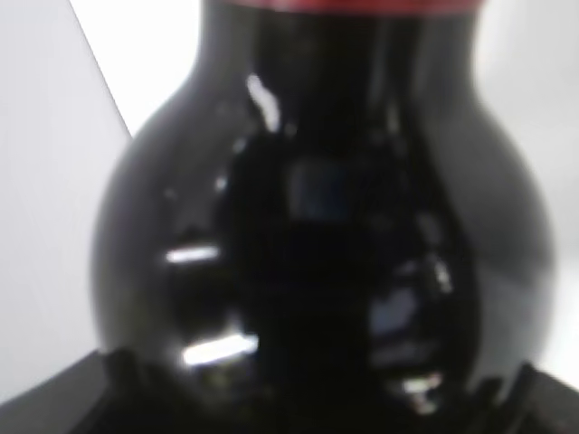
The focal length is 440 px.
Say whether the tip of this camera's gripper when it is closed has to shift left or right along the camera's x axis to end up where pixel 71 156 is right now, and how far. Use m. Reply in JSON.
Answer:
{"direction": "left", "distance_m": 0.171}

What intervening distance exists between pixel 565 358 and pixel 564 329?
0.034 ft

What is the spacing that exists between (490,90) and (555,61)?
0.018m

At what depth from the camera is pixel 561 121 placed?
0.393ft

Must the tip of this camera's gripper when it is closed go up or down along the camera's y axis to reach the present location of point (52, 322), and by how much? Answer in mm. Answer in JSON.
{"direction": "down", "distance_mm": 49}

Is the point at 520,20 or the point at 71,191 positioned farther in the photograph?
the point at 71,191

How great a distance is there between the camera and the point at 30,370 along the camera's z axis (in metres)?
0.303

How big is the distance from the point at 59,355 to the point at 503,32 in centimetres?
32.0

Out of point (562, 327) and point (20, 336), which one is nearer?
point (562, 327)

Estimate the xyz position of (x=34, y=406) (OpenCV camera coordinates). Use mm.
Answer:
(-38, 30, 67)

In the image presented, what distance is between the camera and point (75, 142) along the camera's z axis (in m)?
0.346

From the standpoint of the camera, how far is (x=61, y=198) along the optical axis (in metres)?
0.332

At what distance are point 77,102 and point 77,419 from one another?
34.0 cm

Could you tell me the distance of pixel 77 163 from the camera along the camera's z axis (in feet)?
1.129

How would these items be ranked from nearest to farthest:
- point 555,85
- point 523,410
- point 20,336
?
point 523,410, point 555,85, point 20,336

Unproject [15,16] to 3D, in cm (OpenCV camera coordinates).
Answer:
(-21.5, -14.6, 34.8)

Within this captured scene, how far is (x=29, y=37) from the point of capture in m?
0.348

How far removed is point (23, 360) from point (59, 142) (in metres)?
0.157

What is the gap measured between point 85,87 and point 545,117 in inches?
13.29

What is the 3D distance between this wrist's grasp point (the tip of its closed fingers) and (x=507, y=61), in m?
0.092

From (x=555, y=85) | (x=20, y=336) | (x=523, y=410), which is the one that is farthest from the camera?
(x=20, y=336)

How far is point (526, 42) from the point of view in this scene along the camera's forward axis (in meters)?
0.120

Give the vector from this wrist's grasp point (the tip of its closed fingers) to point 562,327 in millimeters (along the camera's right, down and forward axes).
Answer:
(81, 6, 18)

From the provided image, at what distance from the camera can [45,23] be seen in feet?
1.166

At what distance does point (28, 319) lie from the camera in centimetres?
30.4

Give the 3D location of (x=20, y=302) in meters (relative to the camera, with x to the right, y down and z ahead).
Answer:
(-0.183, 0.066, 0.301)

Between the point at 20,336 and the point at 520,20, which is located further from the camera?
the point at 20,336
